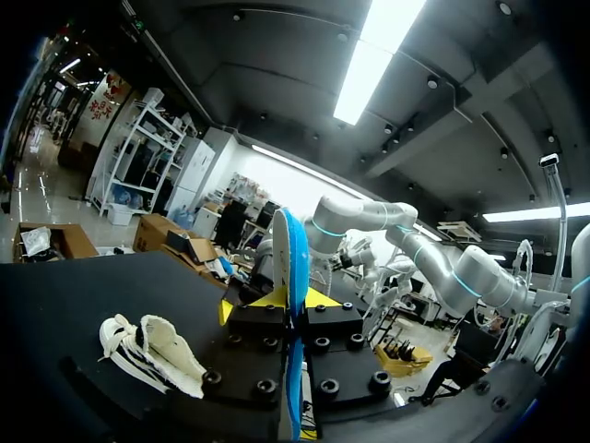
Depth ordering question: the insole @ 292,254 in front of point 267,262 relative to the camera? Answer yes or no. Yes.
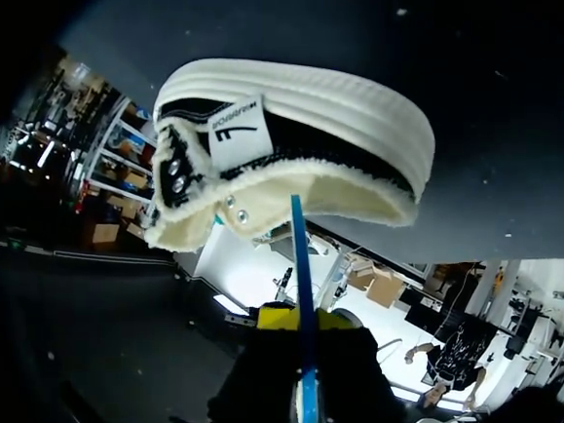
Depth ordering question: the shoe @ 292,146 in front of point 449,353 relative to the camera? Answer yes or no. Yes.
